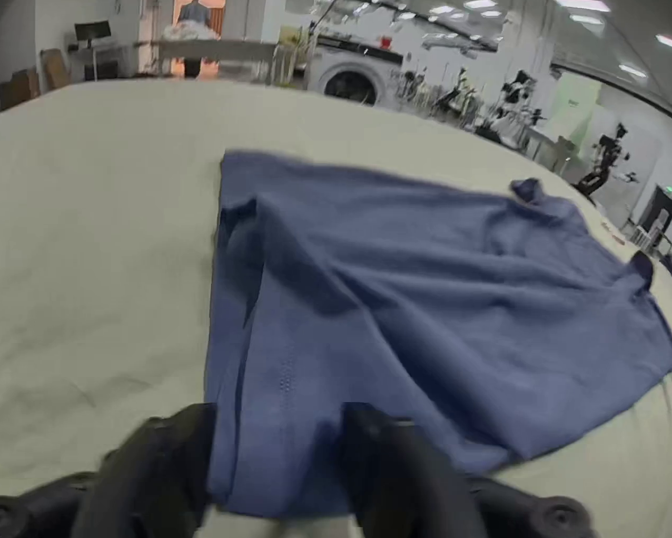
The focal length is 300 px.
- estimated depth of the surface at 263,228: 18.7 centimeters.
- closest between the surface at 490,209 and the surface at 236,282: The surface at 236,282.
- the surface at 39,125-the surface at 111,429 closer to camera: The surface at 111,429.
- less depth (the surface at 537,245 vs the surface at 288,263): The surface at 288,263.
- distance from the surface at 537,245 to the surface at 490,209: 7.7 centimeters.
